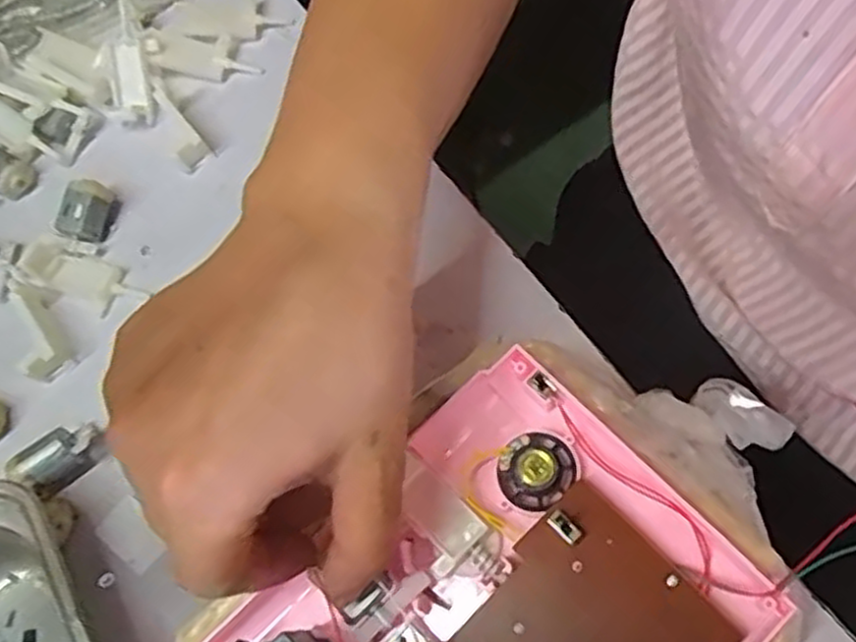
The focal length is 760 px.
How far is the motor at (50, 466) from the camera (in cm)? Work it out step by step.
Opposite edges: (18, 482), (97, 426)
Actual size: about 4.1 cm
Size in pixels = sqrt((97 - 18)^2 + (482 - 426)^2) = 97 px
Depth = focal length * actual size / size in pixels = 760 * 4.1 / 97 = 32.1 cm
